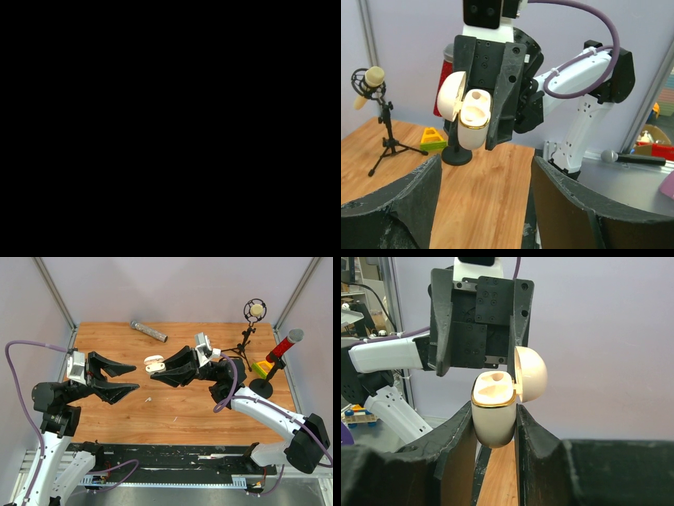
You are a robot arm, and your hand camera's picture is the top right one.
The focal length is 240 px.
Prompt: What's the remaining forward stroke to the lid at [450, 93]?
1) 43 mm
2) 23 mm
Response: 1

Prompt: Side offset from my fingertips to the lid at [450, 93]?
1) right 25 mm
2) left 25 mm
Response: 2

